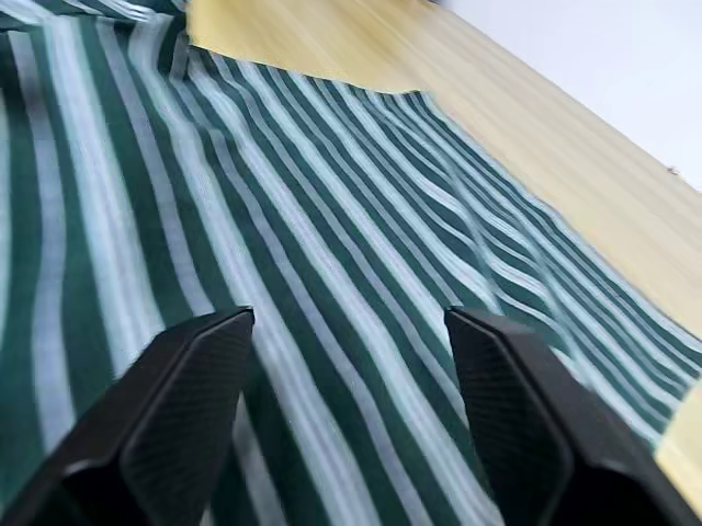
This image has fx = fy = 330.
Roughly how much farther back than the T-shirt at <329, 197> is the table at <528, 119> (m)? Just the number.
0.231
how far is the table at <528, 119> from the T-shirt at <329, 197> in real life
(in m) Just the number.
0.365
Checking: how far is the spot at <330, 477> from my camera right now (m)? Just the number.
0.102
Which sits further from the lens, the spot at <286, 288> or the spot at <373, 468>?
spot at <286, 288>
